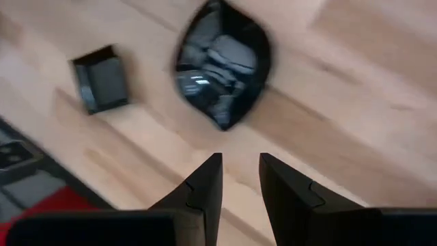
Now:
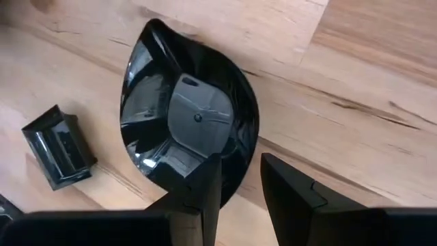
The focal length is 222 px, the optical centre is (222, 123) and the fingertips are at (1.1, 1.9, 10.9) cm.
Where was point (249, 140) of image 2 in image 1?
[258, 85]
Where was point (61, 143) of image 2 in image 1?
[104, 77]
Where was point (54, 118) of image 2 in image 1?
[99, 58]
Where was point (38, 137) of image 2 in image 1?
[81, 70]
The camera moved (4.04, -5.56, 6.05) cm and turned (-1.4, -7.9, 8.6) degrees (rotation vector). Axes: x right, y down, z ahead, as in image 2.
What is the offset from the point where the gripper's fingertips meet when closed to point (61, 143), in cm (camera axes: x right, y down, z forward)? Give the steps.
Same point in image 1: (104, 77)
Lens distortion: small
Corrected for the turn = (104, 77) rotated by (1.4, 7.9, -8.6) degrees = (135, 89)
Parallax in x = 135 - 61 = 74 px
Pixels from centre = 135 - 222 = -87 px
Depth = (focal length * move right - pixels from centre * move ahead) / parallax = (222 * 4.04 - (-87) * 6.05) / 74 = (896.88 - (-526.35)) / 74 = 1423.23 / 74 = 19.2 cm
Right of the camera ~ -14.1 cm
Down from the camera ~ 1.8 cm
Offset = (right, down, depth) - fingertips = (-14.1, 1.8, 19.2) - (1.1, 1.9, 10.9) = (-15.2, -0.1, 8.3) cm
Would the fingertips close on that exact spot? no
